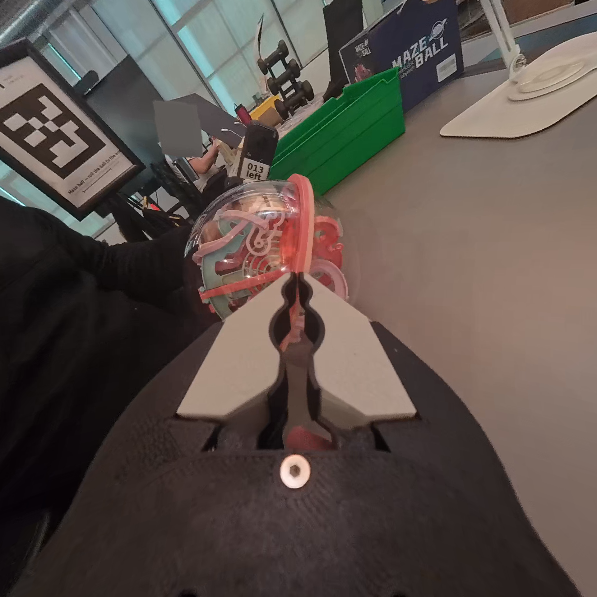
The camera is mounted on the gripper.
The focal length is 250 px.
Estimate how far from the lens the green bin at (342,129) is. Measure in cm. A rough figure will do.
45 centimetres
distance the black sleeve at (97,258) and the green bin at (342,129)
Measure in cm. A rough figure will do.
49 centimetres
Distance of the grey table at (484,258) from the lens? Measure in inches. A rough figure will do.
9 inches
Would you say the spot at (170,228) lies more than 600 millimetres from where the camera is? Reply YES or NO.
YES
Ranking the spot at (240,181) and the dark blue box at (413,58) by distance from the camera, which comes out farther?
The dark blue box at (413,58)
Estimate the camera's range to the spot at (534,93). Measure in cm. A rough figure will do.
33 centimetres
